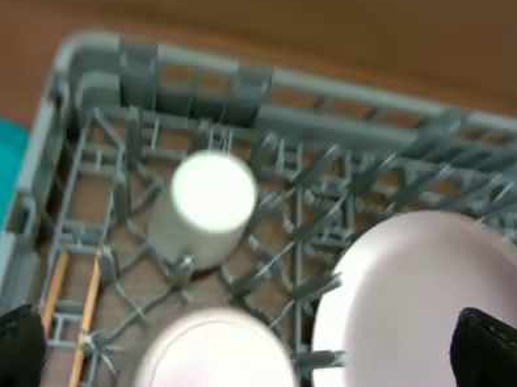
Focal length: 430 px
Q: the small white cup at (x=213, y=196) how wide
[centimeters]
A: I'd say 5.8 centimeters.
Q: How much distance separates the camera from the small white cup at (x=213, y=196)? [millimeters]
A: 274 millimeters or so.
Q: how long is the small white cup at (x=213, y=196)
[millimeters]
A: Around 83 millimeters, longest side.
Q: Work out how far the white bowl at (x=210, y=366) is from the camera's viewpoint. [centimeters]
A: I'd estimate 25.2 centimeters.
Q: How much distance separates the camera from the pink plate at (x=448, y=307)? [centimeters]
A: Its depth is about 27.1 centimeters.
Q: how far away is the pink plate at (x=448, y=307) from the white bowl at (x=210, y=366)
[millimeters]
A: The distance is about 154 millimeters.
